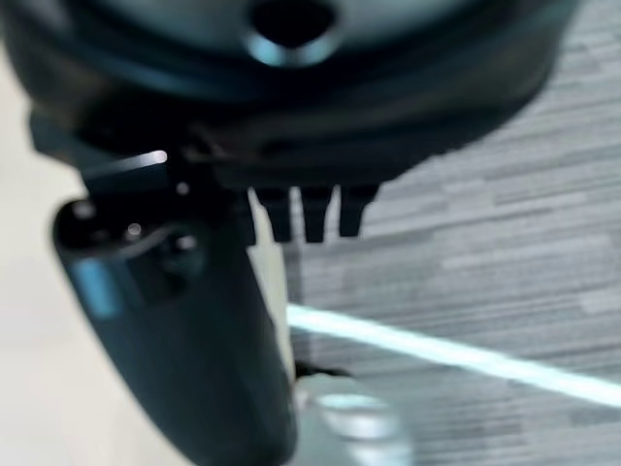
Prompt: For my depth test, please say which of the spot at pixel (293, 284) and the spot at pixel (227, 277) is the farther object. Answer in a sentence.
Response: The more distant is the spot at pixel (293, 284).

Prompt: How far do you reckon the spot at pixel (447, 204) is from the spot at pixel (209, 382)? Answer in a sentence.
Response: My estimate is 30.7 inches.

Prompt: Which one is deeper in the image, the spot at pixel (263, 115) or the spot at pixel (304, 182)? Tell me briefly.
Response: Farther: the spot at pixel (304, 182)

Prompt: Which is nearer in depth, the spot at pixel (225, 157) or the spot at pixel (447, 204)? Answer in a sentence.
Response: The nearer one is the spot at pixel (225, 157).

